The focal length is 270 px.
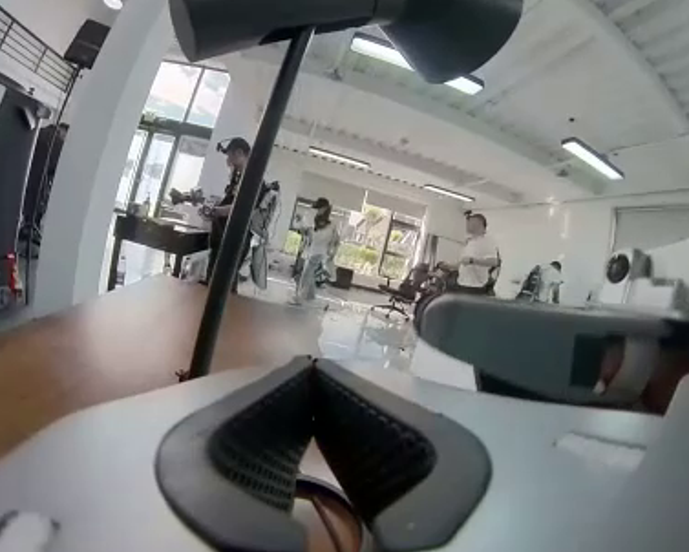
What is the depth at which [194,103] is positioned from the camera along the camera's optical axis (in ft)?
17.110

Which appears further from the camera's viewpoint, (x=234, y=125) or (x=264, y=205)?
(x=234, y=125)

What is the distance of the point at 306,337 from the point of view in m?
0.802

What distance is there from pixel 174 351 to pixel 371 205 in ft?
15.561

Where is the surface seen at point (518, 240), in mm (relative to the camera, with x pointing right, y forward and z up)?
(3410, 5013, 593)

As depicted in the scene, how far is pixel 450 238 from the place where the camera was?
531.5 cm

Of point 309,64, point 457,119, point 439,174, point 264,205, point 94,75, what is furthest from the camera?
point 439,174

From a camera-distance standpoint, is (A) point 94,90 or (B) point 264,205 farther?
(B) point 264,205

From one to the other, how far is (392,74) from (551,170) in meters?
2.652

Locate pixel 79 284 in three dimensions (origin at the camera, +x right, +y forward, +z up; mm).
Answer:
(-1164, 915, -89)

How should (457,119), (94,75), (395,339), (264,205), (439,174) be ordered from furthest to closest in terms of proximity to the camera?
(439,174), (395,339), (457,119), (264,205), (94,75)

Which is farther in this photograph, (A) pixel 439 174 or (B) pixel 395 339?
(A) pixel 439 174

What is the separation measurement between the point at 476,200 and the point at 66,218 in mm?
5759

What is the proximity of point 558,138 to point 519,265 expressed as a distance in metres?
2.663

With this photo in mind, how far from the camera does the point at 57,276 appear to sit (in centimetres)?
84.7

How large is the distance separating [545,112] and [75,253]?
13.358ft

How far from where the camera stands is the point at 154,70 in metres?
0.910

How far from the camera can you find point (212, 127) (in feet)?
17.569

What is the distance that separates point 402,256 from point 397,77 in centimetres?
335.8

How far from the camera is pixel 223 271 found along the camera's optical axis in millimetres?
141

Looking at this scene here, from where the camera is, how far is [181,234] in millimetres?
1484

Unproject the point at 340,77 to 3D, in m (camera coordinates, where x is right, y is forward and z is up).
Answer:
(0.007, 2.114, 1.800)

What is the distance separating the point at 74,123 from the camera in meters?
0.734
